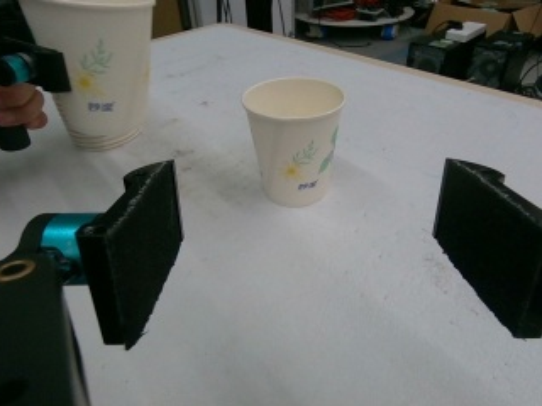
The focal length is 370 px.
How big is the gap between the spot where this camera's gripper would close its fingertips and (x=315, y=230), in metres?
0.156

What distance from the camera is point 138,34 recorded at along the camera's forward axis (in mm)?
222

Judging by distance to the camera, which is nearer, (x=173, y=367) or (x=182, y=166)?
(x=173, y=367)

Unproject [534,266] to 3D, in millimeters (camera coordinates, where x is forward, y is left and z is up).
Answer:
(73, -53, -13)

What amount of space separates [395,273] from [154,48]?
1.943ft

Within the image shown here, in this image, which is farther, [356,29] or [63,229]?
[356,29]

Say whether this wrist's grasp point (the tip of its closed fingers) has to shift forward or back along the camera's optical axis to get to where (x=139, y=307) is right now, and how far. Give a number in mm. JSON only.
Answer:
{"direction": "back", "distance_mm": 31}

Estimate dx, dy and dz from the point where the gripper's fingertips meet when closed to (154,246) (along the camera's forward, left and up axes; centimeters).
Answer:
(-2.1, 4.0, -0.4)

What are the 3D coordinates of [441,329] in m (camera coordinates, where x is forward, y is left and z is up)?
(0.200, -0.094, -0.070)

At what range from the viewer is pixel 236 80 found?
0.505 metres

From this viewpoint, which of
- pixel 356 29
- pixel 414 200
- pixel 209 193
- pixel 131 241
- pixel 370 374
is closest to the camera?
pixel 131 241

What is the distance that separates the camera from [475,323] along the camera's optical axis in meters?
0.201

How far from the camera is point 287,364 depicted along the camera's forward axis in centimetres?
19.0

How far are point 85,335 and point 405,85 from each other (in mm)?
438

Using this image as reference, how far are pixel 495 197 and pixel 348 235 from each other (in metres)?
0.176

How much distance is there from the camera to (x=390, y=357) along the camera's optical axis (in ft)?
0.621

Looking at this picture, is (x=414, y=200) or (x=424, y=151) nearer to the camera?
(x=414, y=200)

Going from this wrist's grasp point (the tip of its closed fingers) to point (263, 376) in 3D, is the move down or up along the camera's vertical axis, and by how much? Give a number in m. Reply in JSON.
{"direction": "down", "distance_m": 0.082}

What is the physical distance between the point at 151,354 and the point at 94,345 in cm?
3.4

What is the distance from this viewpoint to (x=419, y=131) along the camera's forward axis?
370mm

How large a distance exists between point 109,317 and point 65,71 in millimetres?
196

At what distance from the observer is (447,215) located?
109 millimetres

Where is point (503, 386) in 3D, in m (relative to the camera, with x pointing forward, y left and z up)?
(0.175, -0.113, -0.089)

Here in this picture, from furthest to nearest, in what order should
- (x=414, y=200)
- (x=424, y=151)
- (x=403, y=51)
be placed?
(x=403, y=51), (x=424, y=151), (x=414, y=200)

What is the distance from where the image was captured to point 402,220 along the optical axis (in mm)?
269

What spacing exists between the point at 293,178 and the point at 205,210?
0.076 m

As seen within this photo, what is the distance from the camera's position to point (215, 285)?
23.3 cm
